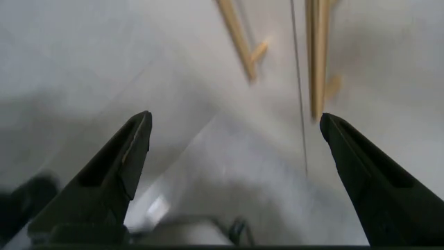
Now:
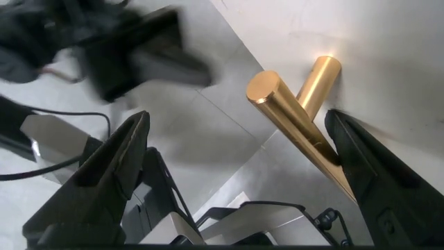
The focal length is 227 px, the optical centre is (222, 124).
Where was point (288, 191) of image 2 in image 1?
[205, 199]
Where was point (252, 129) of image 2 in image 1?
[169, 142]
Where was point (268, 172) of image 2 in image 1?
[187, 182]
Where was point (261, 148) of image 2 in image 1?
[179, 160]
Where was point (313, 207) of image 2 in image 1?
[227, 215]
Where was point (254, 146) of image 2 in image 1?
[171, 159]
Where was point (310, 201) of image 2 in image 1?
[225, 207]
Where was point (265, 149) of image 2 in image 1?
[183, 160]
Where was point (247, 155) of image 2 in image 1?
[165, 168]
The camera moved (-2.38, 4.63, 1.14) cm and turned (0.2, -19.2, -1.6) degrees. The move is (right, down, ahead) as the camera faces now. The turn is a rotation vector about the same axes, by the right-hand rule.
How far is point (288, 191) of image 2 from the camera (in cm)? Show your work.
In image 1: (205, 199)
Lens distortion: small
Without the rotation = (205, 199) rotated by (-0.2, 19.2, 1.6) degrees = (280, 203)
Shift in y = 203 − 191 = 12 px
Pixels from centre = 203 − 124 = 79 px
Depth = (focal length × move down − pixels from centre × move ahead) / shift = (227 × 4.63 − 79 × 1.14) / 12 = (1051.01 − 90.06) / 12 = 960.95 / 12 = 80.1 cm
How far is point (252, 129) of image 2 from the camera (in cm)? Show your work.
In image 1: (169, 142)
Lens distortion: small
Without the rotation = (169, 142) rotated by (-0.2, 19.2, 1.6) degrees = (246, 142)
Shift in y = 142 − 129 = 13 px
Pixels from centre = 142 − 124 = 18 px
Depth = (focal length × move down − pixels from centre × move ahead) / shift = (227 × 4.63 − 18 × 1.14) / 13 = (1051.01 − 20.52) / 13 = 1030.49 / 13 = 79.3 cm
